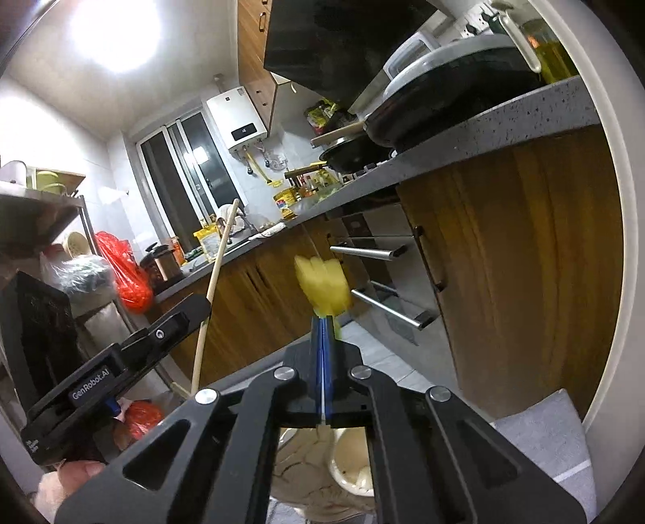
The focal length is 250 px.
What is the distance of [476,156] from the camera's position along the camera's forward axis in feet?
0.830

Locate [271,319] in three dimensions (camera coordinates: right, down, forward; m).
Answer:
(-0.300, 0.343, 1.510)

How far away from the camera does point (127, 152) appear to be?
1.481 metres

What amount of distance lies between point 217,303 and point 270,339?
0.410 meters

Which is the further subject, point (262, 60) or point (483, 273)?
point (262, 60)

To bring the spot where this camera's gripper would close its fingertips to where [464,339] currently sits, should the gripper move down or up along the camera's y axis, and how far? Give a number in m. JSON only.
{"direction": "down", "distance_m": 0.136}

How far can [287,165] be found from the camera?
1.933 metres

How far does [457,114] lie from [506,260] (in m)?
0.214

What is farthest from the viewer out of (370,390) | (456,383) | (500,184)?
(456,383)

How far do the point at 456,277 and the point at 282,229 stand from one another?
1.134 meters

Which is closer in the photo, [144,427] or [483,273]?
[483,273]

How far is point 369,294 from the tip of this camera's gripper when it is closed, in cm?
90.2

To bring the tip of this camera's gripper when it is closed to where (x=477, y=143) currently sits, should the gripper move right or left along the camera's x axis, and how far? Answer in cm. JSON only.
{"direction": "right", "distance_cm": 18.1}

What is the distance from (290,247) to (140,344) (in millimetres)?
1403

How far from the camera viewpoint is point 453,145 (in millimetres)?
254

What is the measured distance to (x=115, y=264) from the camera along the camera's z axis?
3.275ft

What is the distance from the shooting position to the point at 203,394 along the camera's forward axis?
0.067 metres

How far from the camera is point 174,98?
5.402ft

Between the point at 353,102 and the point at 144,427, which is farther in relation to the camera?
the point at 353,102

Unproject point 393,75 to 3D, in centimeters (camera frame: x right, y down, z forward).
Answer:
(13.3, -34.1, 33.6)

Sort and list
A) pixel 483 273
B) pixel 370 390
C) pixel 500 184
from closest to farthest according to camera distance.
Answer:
1. pixel 370 390
2. pixel 500 184
3. pixel 483 273

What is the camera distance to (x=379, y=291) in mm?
877

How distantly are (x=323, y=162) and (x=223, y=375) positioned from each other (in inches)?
56.94

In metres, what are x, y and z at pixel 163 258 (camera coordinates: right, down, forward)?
(-1.042, -0.045, 1.427)

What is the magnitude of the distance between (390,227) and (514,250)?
0.335m

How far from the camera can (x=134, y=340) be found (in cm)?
10.0

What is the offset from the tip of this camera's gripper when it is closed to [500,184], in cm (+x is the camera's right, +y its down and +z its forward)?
(22.7, -13.8, 11.1)
